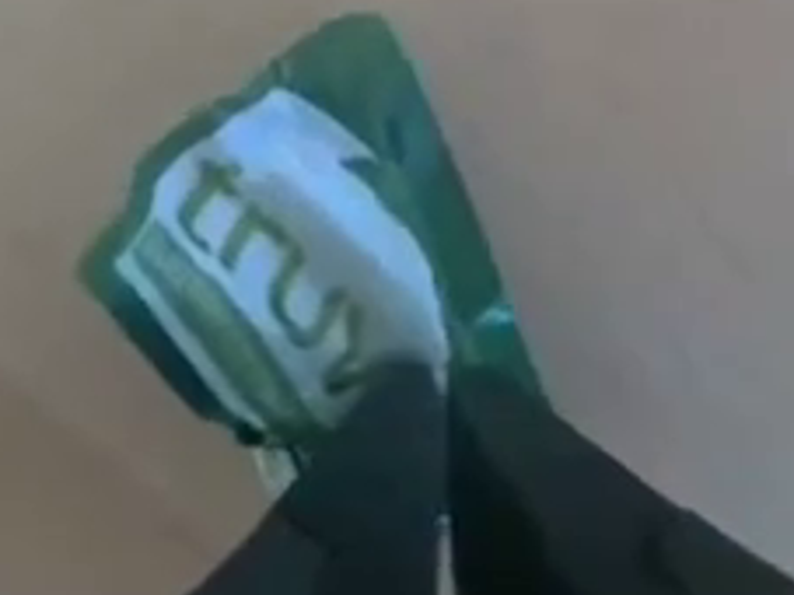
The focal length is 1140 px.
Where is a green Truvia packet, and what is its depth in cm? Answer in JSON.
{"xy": [292, 264], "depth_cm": 9.6}
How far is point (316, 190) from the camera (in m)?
0.10
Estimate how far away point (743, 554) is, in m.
0.07
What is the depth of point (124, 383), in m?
0.11
